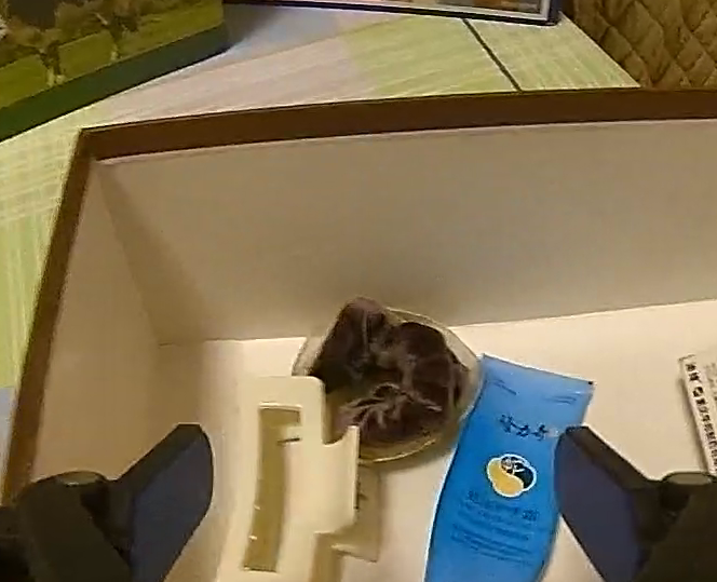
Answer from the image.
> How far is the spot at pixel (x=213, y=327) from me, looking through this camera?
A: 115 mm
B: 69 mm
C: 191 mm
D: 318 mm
D: 318 mm
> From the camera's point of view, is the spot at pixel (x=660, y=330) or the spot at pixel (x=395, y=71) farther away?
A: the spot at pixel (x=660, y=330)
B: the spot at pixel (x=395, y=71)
B: the spot at pixel (x=395, y=71)
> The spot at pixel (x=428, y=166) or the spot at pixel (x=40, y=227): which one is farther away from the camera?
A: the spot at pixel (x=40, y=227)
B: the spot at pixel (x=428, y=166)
A: the spot at pixel (x=40, y=227)
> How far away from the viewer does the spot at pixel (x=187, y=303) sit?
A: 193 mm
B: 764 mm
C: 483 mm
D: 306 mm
D: 306 mm
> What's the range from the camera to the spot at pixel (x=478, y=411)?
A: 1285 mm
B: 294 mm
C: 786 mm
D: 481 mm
B: 294 mm
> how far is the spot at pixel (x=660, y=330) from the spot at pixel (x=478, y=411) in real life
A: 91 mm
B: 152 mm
A: 91 mm
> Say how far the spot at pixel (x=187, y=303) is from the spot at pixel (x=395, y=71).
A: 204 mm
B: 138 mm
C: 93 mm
A: 204 mm
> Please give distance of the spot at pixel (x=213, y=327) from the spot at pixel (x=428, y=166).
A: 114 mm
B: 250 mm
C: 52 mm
A: 114 mm
